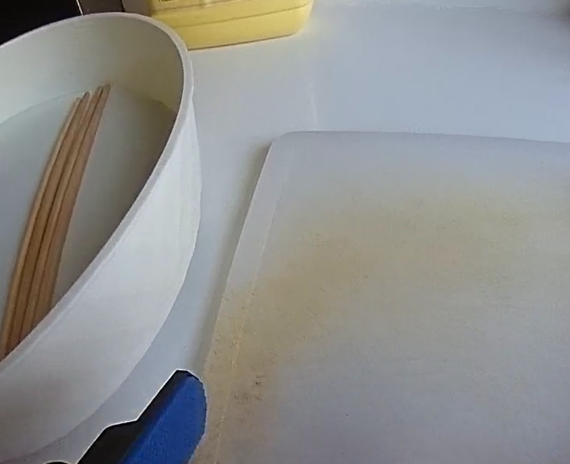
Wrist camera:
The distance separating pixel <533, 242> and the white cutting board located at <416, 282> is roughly 0.060 meters.
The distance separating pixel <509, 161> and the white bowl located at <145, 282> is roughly 0.189 meters.
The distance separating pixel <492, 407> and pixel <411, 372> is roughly 0.034 meters.
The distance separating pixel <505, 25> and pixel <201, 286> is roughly 0.317 meters.
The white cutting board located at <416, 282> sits 0.202 meters from the camera.
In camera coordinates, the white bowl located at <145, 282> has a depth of 0.182 meters.
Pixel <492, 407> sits 0.161 meters from the camera.
